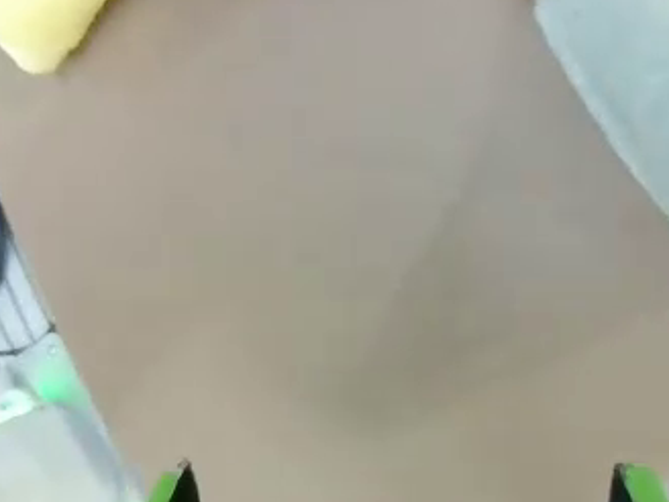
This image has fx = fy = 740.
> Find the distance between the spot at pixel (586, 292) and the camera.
Close to 38.4 centimeters.
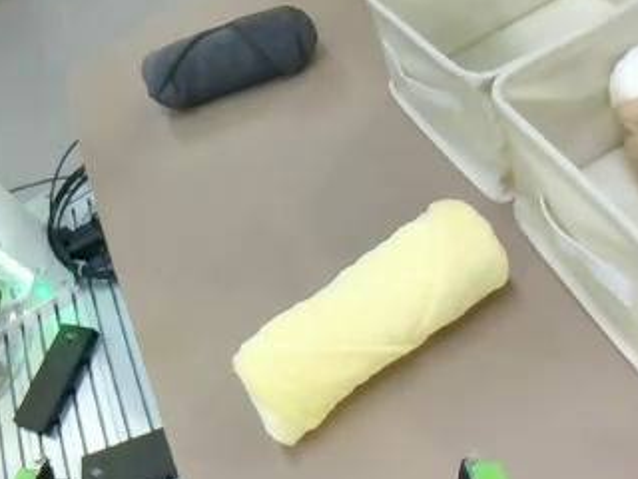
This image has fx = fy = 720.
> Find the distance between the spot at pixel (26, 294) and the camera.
Close to 96.5 centimeters.
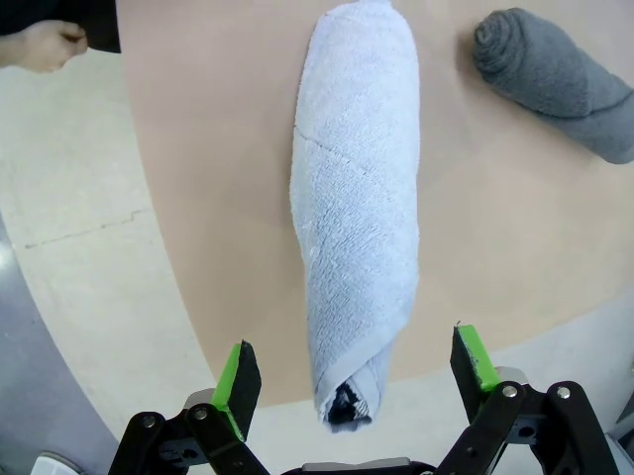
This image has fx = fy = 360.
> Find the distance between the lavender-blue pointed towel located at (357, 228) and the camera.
Close to 14.8 centimeters.
